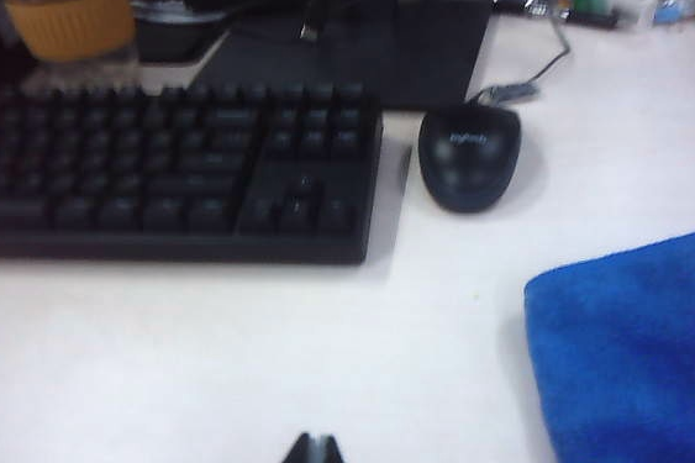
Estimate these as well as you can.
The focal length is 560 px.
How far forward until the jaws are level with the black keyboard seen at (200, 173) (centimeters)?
22.3
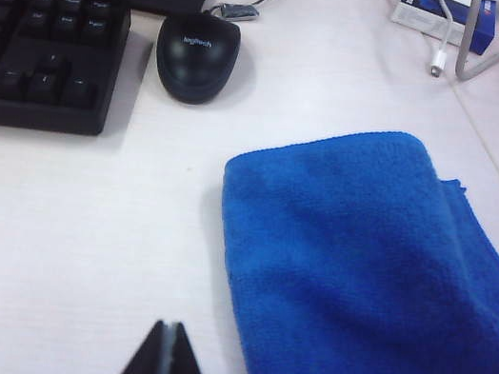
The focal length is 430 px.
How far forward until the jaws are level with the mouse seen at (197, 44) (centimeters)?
24.3
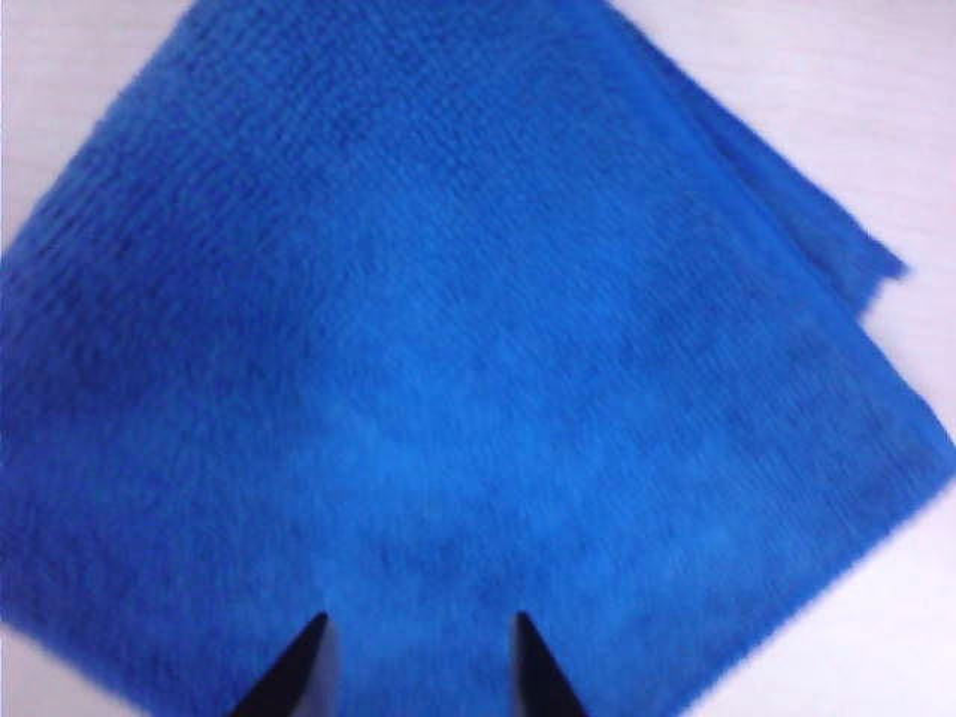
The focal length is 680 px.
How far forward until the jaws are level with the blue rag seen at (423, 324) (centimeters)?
5.2
